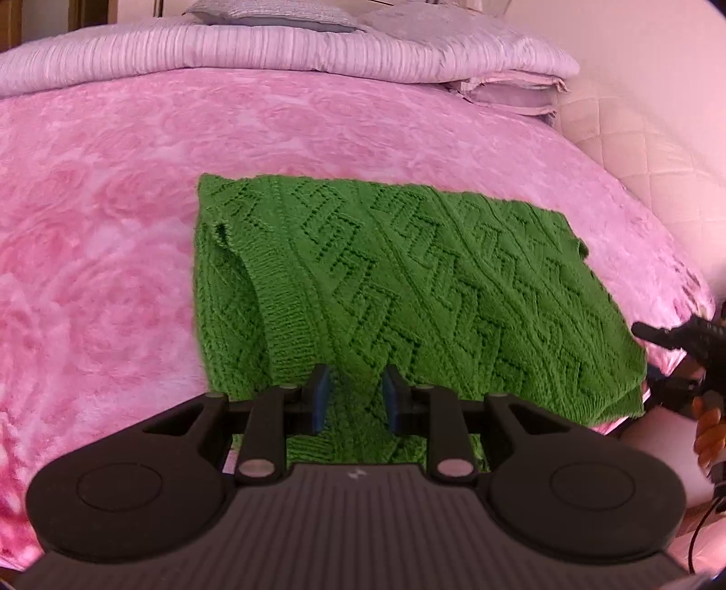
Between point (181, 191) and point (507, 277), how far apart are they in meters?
0.31

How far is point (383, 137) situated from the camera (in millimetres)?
497

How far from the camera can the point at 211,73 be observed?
1.868 feet

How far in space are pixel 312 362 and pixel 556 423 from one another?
12.6 cm

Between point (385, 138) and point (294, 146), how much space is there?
6.36 inches

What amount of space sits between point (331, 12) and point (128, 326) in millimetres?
945

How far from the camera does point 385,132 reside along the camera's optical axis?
51.3 centimetres

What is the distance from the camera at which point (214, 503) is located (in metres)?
0.05

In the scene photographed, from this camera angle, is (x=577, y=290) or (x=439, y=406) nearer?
(x=439, y=406)

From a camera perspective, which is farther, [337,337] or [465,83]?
[465,83]

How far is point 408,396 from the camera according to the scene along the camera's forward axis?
102 millimetres

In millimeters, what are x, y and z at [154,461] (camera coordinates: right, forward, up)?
(-43, 55, -36)

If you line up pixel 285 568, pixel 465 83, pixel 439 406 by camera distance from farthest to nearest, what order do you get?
pixel 465 83 > pixel 439 406 > pixel 285 568

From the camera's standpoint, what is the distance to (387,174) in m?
0.41

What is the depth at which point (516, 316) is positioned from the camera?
0.22m

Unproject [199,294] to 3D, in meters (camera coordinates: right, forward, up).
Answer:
(-0.100, 0.200, -0.003)

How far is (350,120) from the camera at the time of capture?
52.2cm

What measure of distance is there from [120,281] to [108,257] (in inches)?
1.30

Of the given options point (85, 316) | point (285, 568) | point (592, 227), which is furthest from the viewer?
point (592, 227)

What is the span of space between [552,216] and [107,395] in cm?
47.7

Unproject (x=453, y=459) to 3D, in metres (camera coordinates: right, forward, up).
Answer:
(0.020, 0.062, -0.035)

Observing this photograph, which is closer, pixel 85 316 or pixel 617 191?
pixel 85 316

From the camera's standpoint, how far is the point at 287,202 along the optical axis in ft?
0.84
